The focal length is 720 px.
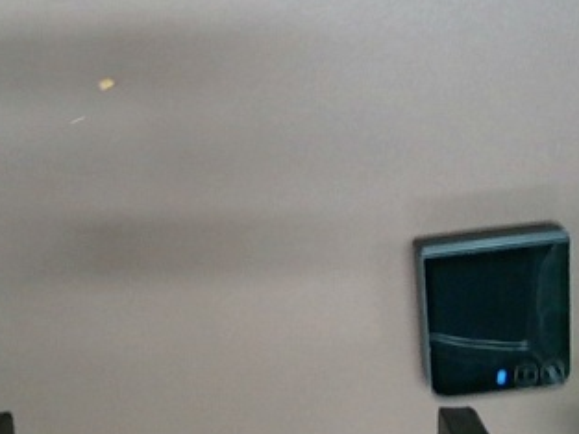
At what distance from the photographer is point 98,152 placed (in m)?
0.333

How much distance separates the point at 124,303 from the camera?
0.358 meters

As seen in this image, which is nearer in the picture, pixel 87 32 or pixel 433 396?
pixel 87 32

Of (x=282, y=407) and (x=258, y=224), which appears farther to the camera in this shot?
(x=282, y=407)

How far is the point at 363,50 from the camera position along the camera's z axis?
1.059 ft

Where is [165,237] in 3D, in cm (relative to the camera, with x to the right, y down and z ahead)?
(-6.0, 0.9, 34.8)

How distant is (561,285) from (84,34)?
0.832 ft

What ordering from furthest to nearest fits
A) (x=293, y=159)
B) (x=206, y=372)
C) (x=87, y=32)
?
(x=206, y=372)
(x=293, y=159)
(x=87, y=32)

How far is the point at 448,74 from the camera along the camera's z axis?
0.328m

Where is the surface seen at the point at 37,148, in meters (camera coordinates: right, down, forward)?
(-0.118, -0.032, 0.331)

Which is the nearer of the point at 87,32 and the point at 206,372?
the point at 87,32

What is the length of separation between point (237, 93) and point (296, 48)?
0.034 meters

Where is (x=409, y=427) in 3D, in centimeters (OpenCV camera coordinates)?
(6.3, 11.0, 38.5)

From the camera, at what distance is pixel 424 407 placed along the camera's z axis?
38.2 cm

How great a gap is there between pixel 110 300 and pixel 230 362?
2.70 inches

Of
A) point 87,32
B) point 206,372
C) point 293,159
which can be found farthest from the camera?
point 206,372

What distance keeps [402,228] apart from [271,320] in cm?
8.0

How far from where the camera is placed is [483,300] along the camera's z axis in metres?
0.351

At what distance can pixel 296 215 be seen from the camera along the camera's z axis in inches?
13.65

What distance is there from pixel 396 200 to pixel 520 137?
65mm

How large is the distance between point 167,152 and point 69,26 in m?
0.072

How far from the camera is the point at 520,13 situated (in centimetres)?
31.9

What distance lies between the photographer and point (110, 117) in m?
0.328
